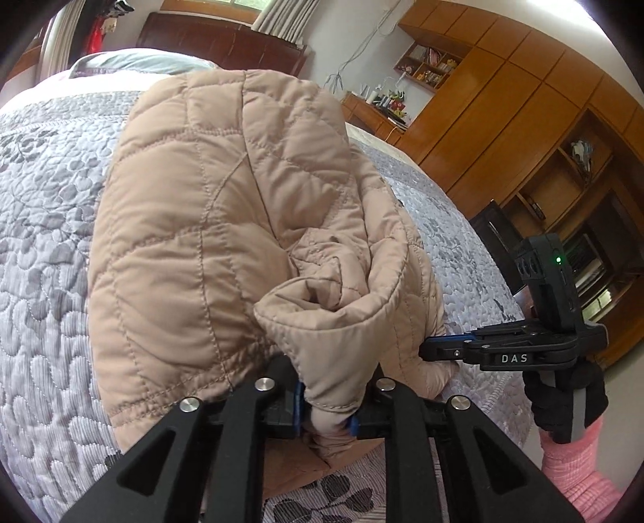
what depth is the tan quilted jacket @ (193, 250) at
Use centimetres.
Along the camera's viewing axis, the tan quilted jacket @ (193, 250) is 9.3 centimetres out.
depth of the spot at pixel (293, 89)
Use centimetres.
By my estimate, the spot at pixel (293, 89) is 15.2 centimetres from the camera.
Which sits further from the lens, the spot at pixel (190, 267) or the spot at pixel (451, 215)?
Of the two, the spot at pixel (451, 215) and the spot at pixel (190, 267), the farther is the spot at pixel (451, 215).
Give the depth of the spot at pixel (151, 298) relative to the camera. Use centimetres.
From where the picture was taken, the spot at pixel (151, 298) is about 7.7 centimetres away.
